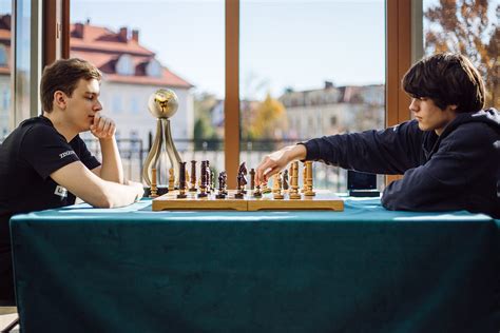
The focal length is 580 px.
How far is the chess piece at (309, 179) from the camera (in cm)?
192.0
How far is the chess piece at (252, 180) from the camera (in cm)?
200.8
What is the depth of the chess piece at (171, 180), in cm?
210.9
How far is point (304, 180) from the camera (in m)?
1.947
